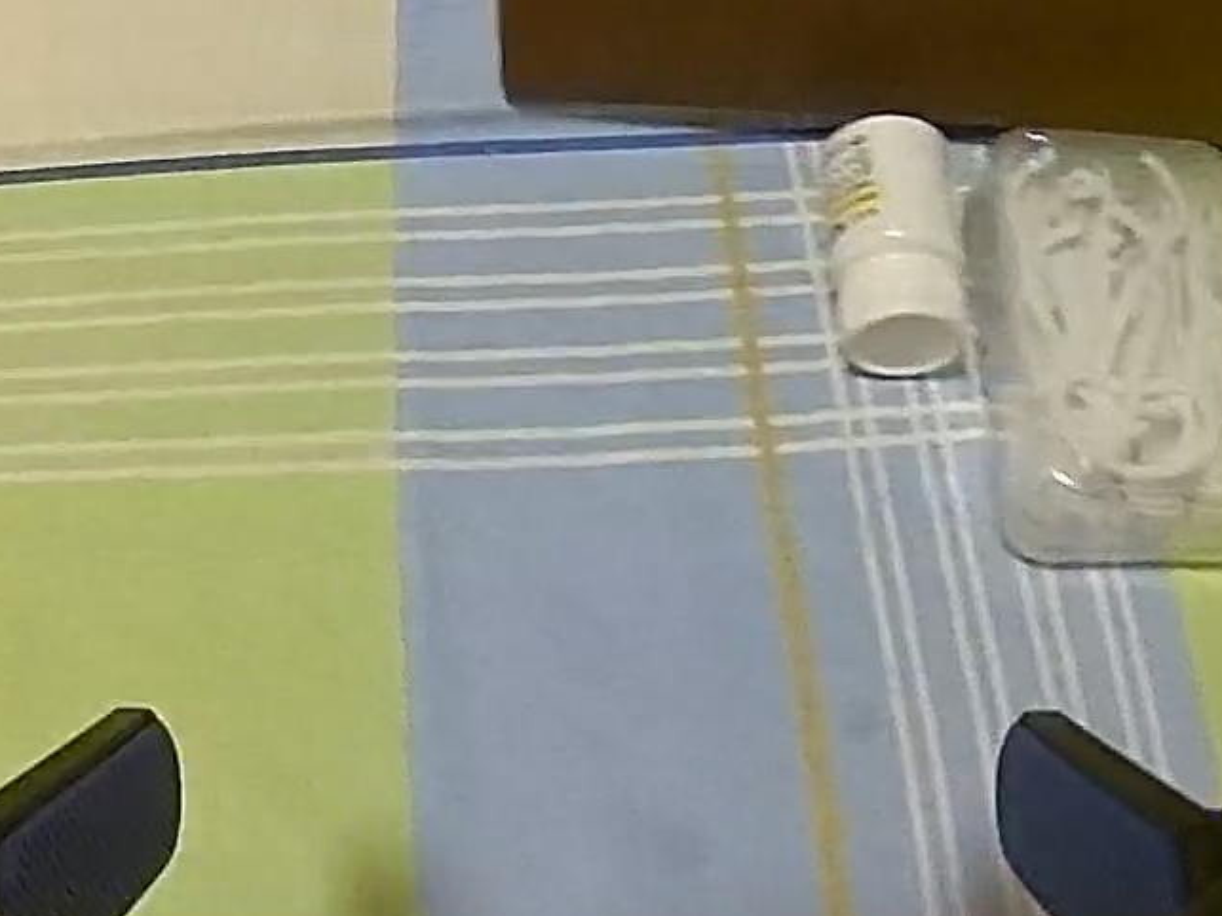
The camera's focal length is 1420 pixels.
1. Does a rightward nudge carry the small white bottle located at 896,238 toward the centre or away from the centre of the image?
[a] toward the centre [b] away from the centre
b
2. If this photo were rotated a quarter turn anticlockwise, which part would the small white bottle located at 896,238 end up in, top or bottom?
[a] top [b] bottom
a
